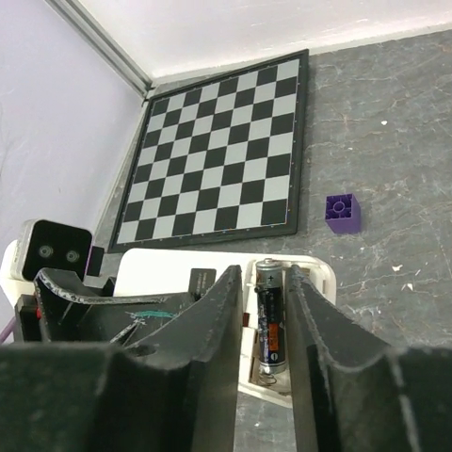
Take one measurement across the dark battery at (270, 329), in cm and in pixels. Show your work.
Actual span: about 4.2 cm
Opposite edges: (268, 259), (272, 373)
Apparent span = sqrt((272 - 268)^2 + (373 - 259)^2) = 114 px
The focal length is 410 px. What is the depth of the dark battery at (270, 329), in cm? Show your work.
Depth = focal length * actual span / apparent span = 410 * 4.2 / 114 = 15.1 cm
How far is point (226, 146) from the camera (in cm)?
61.4
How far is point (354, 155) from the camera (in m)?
0.533
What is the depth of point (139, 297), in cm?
19.2
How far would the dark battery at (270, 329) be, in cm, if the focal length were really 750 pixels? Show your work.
Depth = focal length * actual span / apparent span = 750 * 4.2 / 114 = 27.6 cm
